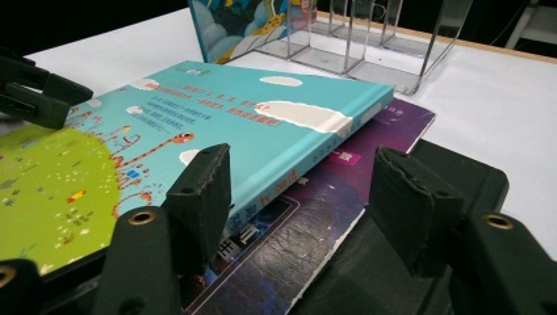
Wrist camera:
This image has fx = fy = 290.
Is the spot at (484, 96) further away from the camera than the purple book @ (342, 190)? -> yes
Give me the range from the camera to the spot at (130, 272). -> 5.1 cm
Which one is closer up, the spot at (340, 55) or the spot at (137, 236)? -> the spot at (137, 236)
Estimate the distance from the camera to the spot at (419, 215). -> 7.3 cm
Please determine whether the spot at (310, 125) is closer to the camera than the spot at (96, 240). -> no
